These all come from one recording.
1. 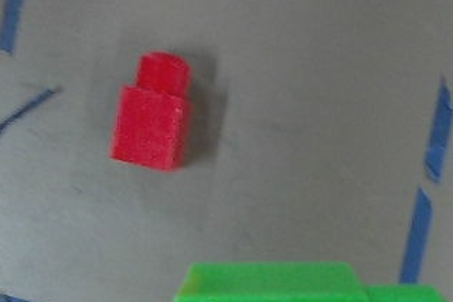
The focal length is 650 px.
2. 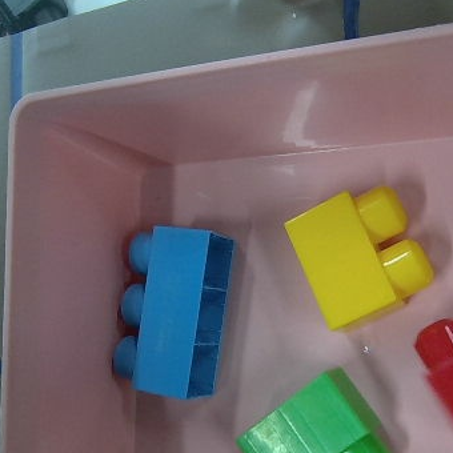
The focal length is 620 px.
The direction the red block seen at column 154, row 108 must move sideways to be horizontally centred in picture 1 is right.
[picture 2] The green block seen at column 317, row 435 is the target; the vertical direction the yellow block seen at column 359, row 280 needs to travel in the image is down.
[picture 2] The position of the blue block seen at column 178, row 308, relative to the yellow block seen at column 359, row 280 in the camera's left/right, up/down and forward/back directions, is 9.7 cm left, 1.4 cm down and 3.5 cm forward.
